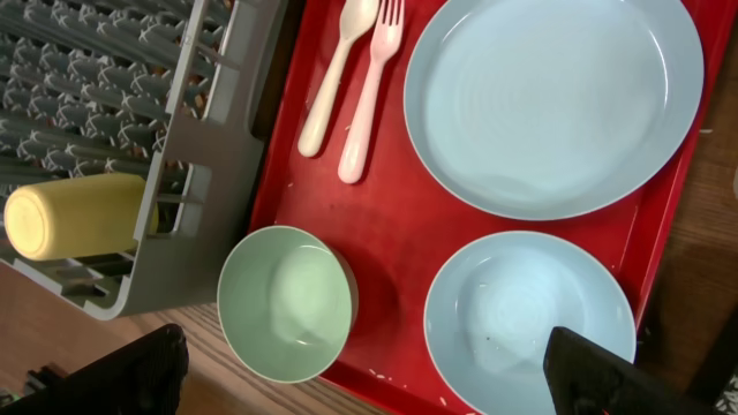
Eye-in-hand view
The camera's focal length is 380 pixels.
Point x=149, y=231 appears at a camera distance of 11 inches.
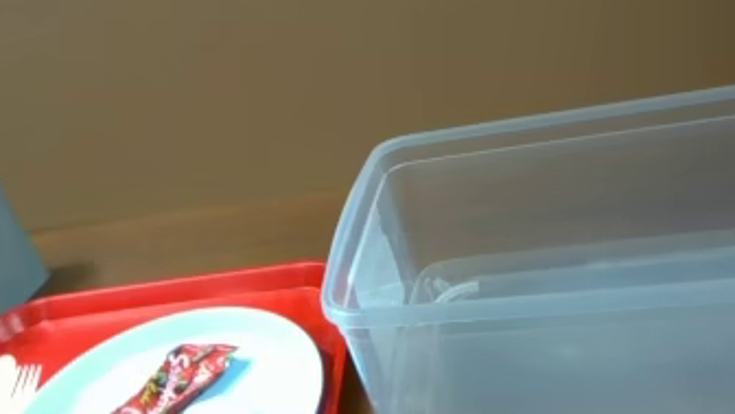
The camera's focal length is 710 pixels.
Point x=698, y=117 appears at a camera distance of 15 inches.
